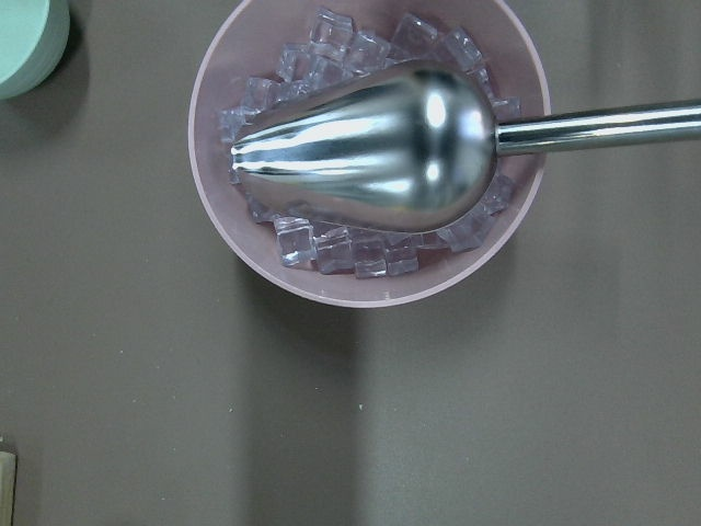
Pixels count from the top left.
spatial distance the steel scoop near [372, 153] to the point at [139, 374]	26 cm
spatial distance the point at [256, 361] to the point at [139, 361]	9 cm
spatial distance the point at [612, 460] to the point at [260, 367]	26 cm
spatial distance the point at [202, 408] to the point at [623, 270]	32 cm
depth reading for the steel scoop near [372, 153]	27 cm
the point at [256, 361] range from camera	38 cm
